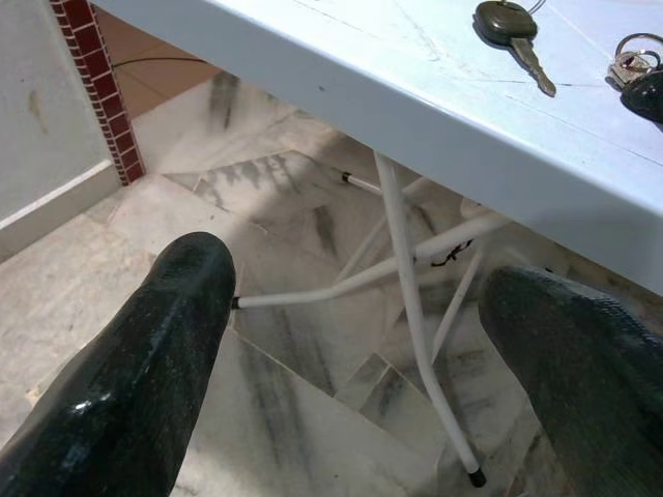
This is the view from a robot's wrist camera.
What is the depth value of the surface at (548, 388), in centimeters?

7.9 cm

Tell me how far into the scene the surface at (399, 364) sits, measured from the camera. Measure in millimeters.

906 mm

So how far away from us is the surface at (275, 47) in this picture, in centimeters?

23.3 cm

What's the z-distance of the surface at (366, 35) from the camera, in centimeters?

23.3 cm

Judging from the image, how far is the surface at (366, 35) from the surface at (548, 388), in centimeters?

21.2 cm

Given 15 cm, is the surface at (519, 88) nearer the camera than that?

no

